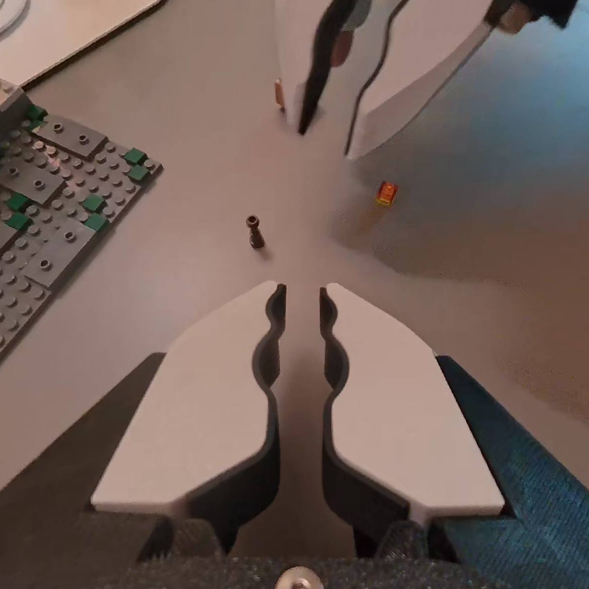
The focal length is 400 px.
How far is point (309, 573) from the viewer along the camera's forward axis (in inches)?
1.94

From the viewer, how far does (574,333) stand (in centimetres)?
16.5

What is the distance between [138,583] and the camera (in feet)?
0.16

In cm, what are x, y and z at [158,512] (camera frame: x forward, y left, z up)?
(6.1, 2.1, -3.4)

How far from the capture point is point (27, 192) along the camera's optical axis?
7.79 inches

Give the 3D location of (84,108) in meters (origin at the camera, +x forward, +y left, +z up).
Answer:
(0.231, 0.115, 0.101)

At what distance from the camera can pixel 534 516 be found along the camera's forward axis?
5.9 cm

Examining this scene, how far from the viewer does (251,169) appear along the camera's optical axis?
0.21 m

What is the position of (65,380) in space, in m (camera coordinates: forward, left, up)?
(0.164, 0.092, -0.036)

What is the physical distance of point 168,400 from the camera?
8.1 centimetres

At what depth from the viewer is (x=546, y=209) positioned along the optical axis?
19.2 centimetres

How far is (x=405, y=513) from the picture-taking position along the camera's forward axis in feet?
0.20

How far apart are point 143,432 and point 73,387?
10.9cm

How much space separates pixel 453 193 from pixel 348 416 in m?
0.16
